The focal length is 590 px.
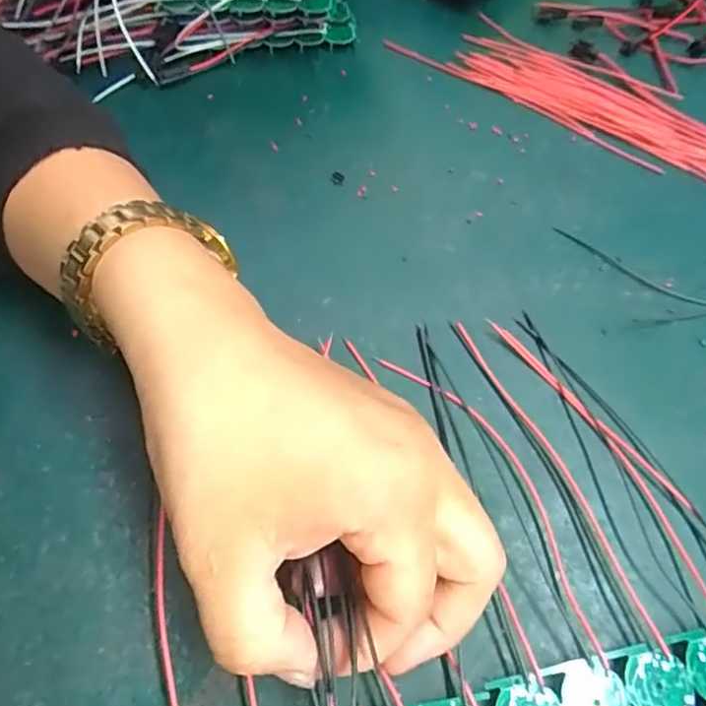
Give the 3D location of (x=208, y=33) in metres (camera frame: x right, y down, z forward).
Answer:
(-0.084, -0.186, 0.343)

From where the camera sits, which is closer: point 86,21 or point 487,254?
point 487,254

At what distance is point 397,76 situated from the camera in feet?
1.16

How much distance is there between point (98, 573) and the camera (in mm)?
207

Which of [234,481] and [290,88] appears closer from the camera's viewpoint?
[234,481]

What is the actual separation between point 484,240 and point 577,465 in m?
0.12

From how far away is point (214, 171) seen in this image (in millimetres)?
306

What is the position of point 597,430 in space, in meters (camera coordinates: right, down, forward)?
(0.099, 0.031, 0.236)

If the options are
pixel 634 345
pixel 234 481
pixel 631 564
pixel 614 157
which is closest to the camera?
pixel 234 481

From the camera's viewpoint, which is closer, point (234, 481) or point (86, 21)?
point (234, 481)

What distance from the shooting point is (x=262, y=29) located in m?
0.34

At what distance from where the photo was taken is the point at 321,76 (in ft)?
1.15

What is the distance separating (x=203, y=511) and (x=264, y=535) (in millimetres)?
17

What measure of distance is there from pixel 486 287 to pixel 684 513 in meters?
0.12

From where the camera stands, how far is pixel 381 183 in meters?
0.30

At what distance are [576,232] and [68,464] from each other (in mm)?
247

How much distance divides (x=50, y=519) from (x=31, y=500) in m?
0.01

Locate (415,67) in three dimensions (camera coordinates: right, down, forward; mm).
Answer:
(38, -175, 355)

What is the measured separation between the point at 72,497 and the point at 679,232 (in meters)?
0.29

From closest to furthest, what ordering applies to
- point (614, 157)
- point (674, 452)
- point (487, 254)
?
point (674, 452) < point (487, 254) < point (614, 157)

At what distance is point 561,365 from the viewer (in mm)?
250

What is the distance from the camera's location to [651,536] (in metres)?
0.21

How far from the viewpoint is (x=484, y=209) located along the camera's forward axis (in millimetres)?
296
